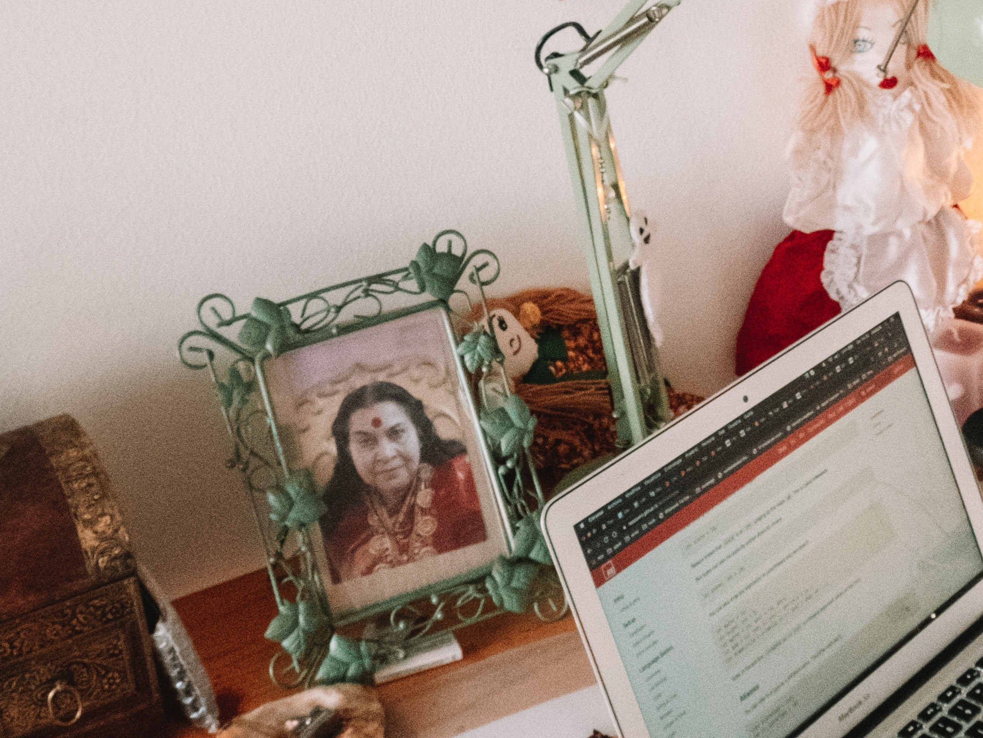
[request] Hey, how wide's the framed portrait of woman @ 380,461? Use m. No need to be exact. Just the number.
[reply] 0.2
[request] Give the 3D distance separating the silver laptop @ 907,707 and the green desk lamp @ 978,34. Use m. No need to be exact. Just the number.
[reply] 0.4
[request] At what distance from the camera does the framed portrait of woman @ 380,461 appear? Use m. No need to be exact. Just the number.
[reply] 1.4
